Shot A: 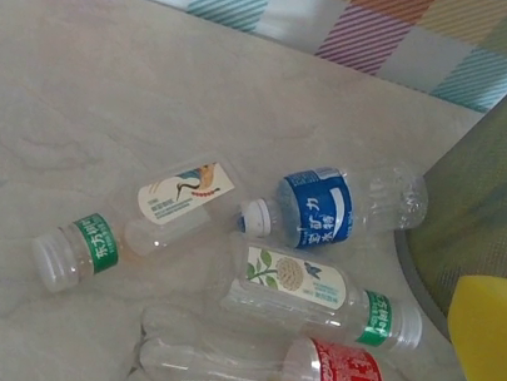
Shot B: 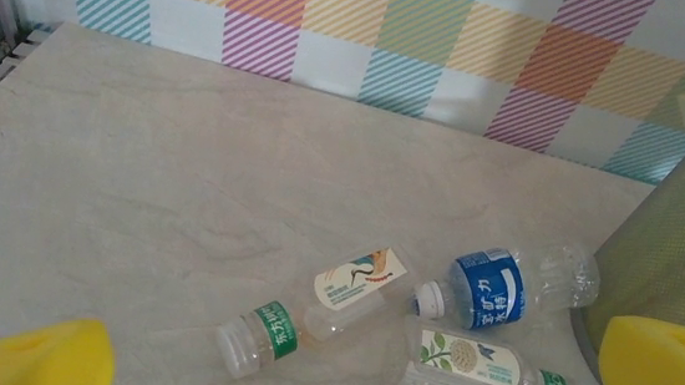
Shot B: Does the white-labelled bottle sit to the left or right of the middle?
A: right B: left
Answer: A
